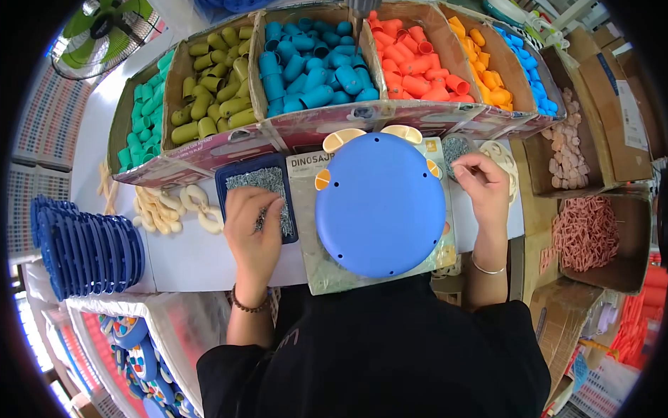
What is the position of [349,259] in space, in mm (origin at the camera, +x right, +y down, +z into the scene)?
(17, 54, 231)

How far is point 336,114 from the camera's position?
0.200 meters

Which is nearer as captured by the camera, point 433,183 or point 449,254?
point 433,183

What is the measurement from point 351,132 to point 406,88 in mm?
89

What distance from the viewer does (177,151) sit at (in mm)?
188

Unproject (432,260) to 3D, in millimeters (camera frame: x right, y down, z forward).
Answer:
(135, 69, 272)

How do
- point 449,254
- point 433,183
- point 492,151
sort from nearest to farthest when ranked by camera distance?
point 433,183, point 449,254, point 492,151

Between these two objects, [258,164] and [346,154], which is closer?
[346,154]

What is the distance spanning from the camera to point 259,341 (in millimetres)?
269

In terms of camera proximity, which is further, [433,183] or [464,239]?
[464,239]

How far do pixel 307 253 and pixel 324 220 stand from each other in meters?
0.060

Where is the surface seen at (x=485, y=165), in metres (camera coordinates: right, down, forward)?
(0.173, -0.052, 0.202)

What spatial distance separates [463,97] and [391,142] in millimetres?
122

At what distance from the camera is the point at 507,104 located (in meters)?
0.237

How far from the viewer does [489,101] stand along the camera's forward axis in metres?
0.203

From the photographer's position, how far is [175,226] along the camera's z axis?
1.061 ft

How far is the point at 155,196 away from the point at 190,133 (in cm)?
21.1

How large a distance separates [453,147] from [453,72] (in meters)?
0.124

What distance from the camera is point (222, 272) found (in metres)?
0.335

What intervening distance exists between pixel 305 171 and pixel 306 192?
0.085ft

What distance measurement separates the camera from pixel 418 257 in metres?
0.229

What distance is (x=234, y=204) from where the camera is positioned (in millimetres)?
218

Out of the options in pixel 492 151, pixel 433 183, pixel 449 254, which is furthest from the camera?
pixel 492 151
